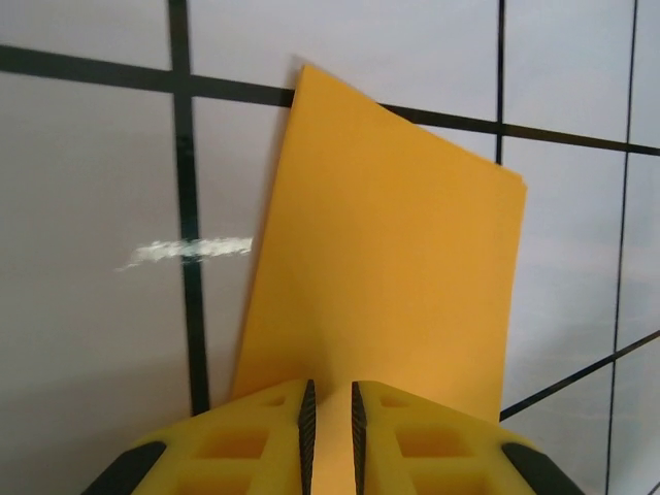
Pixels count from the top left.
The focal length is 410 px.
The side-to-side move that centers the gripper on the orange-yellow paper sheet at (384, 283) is 1.3 cm to the right.
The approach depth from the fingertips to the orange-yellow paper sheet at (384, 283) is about 2.4 cm.
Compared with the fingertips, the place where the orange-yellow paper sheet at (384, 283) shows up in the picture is higher.
